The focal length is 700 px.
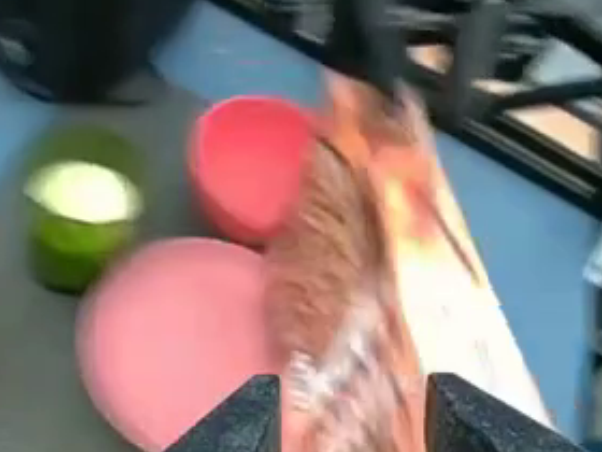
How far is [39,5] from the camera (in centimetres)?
56.9

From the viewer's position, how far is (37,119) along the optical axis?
622 mm

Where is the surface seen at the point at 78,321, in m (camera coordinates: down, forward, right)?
(0.073, 0.524, -0.169)

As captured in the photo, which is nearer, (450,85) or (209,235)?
(450,85)

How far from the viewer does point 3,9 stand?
0.586m

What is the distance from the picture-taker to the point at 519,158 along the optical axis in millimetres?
821

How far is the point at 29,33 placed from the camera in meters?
0.590

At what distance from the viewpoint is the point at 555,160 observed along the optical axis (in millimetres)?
841

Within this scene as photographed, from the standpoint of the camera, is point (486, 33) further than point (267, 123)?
No

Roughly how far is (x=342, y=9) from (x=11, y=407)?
338 millimetres

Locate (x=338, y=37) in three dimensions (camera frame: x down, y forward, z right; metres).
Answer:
(-0.103, 0.394, 0.021)

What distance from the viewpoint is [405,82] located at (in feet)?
1.194

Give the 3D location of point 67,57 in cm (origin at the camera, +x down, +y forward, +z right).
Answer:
(-14.1, 59.9, -19.6)

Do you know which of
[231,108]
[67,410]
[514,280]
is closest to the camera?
[67,410]

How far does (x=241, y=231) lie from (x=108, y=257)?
0.435 ft

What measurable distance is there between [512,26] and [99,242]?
0.295 meters

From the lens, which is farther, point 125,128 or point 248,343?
point 125,128

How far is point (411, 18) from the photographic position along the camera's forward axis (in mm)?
405

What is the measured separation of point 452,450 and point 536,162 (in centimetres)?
78.2

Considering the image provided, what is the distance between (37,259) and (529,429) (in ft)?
1.582

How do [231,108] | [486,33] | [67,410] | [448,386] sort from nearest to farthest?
[448,386] → [486,33] → [67,410] → [231,108]

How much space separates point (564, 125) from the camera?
2.938ft

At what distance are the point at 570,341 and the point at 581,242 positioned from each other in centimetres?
14.7
